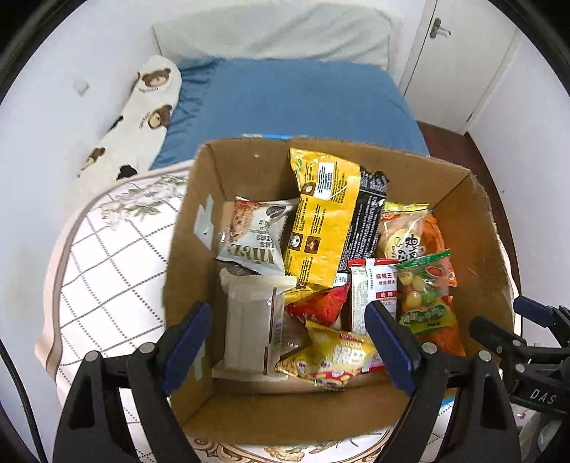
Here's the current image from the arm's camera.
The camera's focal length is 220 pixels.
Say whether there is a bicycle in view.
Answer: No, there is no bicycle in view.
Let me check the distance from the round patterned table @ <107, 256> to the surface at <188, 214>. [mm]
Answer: Around 174 millimetres.
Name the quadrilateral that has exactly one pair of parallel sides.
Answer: A trapezoid (trapezium in British English)
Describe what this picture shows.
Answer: An open cardboard box holding assorted colourful packages sits on a patterned table, with a blue-covered bed and a white door behind it and black gripper parts in the foreground.
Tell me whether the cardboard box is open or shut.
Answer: The cardboard box is open at the top.
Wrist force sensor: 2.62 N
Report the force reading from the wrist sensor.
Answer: 2.62 N
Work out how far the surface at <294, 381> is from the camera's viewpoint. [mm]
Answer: Looks like 189 millimetres.
